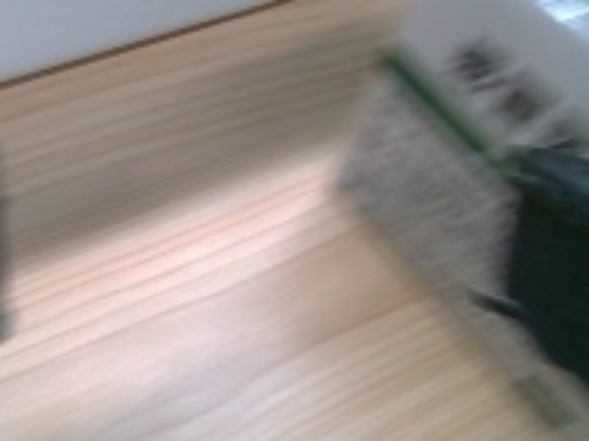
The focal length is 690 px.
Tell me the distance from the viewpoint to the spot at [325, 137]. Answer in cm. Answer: About 18.1 cm from the camera.
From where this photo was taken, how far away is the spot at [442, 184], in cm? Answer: Roughly 14.2 cm.
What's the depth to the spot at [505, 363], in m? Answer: I'd estimate 0.152 m.
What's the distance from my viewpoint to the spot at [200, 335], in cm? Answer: Close to 14.2 cm.
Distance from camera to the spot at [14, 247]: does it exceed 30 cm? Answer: Nope
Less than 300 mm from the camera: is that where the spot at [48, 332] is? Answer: Yep
